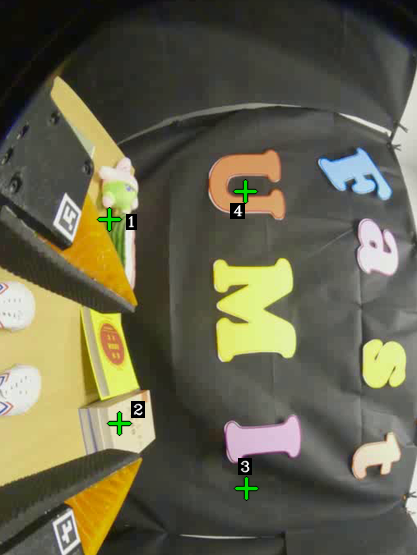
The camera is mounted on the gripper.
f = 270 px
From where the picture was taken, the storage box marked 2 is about 58 cm away.
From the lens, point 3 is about 79 cm away.
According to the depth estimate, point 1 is 79 cm from the camera.
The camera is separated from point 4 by 108 cm.
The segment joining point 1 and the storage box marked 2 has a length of 60 cm.
